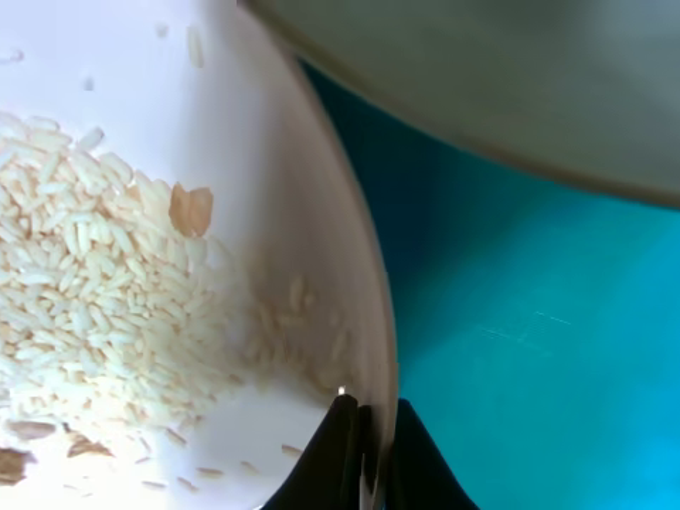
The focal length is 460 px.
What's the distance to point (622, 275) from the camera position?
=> 3.3 inches
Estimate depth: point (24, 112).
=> 3.5 inches
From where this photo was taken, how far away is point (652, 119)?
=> 3.0 inches
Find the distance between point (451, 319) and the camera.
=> 3.7 inches
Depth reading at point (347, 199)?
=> 3.5 inches
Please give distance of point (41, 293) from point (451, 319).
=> 3.3 inches
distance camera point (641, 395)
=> 3.7 inches
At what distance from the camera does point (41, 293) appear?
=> 3.9 inches
